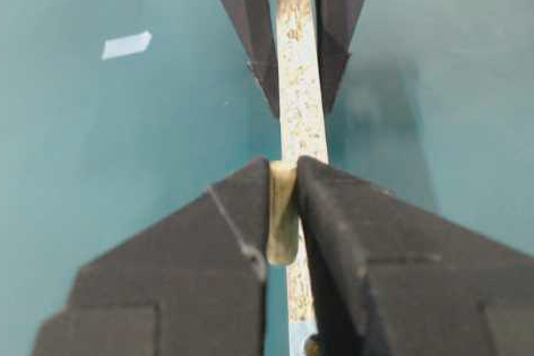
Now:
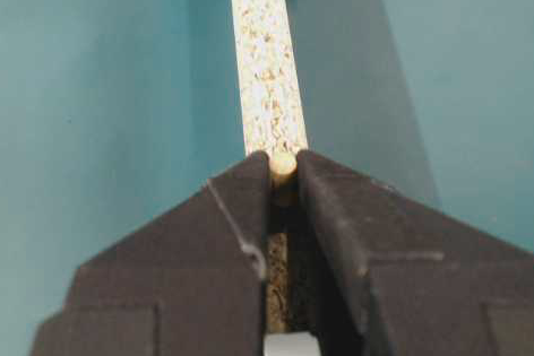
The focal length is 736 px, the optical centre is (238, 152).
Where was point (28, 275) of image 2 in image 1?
out of view
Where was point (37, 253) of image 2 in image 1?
out of view
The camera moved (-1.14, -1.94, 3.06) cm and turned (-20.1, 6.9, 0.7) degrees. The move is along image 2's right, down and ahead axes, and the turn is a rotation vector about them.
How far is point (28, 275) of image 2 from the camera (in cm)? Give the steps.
Same point in image 1: out of view, so can't triangulate
Estimated depth ≈ 20.8 cm
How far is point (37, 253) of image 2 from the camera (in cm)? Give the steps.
Same point in image 1: out of view, so can't triangulate
Estimated depth ≈ 21.2 cm
